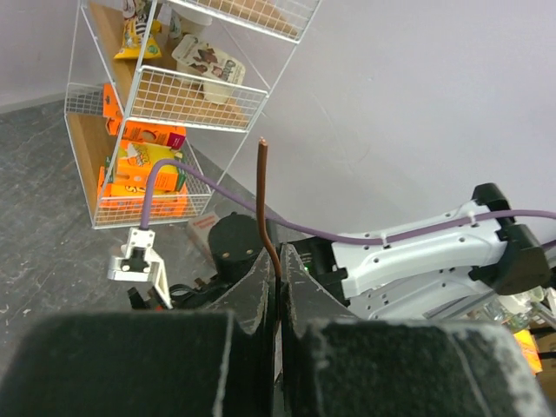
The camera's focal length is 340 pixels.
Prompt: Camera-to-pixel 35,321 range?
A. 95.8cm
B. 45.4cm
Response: B. 45.4cm

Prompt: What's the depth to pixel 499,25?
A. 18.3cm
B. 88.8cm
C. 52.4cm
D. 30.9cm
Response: C. 52.4cm

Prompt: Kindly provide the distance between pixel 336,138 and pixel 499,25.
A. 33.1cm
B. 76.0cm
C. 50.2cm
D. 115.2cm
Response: A. 33.1cm

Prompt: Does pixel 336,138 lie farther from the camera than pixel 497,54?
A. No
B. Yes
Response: B. Yes

